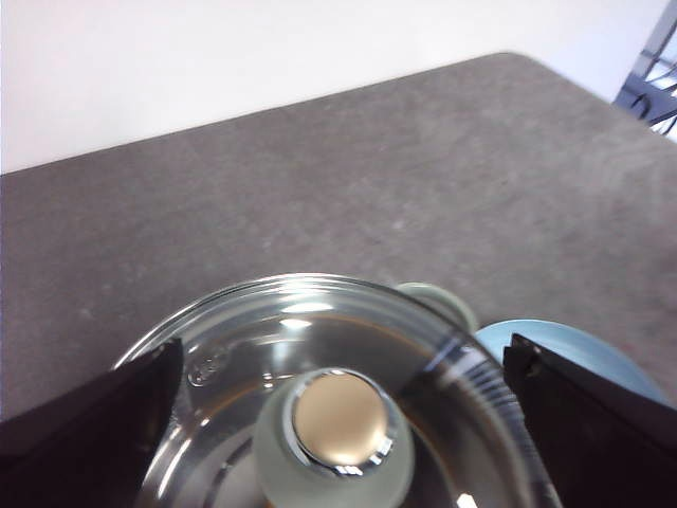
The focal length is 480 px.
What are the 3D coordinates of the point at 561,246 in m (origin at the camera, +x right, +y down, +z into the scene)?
(0.254, -0.010, 0.570)

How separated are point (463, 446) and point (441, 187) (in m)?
0.38

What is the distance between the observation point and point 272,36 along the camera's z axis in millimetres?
624

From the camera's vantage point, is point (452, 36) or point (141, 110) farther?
point (452, 36)

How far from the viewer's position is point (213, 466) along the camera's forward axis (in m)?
0.30

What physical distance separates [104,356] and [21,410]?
6.8 cm

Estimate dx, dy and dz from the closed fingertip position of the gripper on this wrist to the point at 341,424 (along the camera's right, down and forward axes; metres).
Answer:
(-0.002, 0.042, 0.063)

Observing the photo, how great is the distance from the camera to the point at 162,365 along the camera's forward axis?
0.12m

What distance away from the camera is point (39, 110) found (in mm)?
517

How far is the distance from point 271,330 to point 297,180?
0.33 metres

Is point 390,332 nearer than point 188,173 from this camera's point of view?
Yes

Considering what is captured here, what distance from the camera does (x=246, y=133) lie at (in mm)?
649

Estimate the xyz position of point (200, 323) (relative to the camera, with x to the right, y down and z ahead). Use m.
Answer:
(-0.086, 0.040, 0.282)

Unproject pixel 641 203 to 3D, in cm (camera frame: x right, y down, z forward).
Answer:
(39.5, -6.9, 64.6)

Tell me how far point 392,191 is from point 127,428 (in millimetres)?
524

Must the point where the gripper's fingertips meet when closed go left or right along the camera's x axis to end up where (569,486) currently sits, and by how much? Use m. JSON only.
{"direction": "right", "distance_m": 0.048}

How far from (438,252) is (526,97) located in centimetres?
42.7

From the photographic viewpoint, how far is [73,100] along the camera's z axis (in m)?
0.53

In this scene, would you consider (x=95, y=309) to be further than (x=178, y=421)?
Yes

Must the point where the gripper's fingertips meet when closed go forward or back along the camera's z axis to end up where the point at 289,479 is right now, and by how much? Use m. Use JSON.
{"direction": "forward", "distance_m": 0.064}

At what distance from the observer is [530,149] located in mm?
705

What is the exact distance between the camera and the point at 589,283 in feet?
1.75

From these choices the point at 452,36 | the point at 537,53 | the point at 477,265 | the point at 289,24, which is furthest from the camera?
the point at 537,53

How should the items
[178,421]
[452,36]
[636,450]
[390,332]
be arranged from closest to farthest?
[636,450] → [178,421] → [390,332] → [452,36]

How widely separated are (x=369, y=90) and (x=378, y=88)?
0.02 metres

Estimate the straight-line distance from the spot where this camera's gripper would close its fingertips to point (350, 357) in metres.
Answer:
0.18

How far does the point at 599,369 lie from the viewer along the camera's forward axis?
444mm
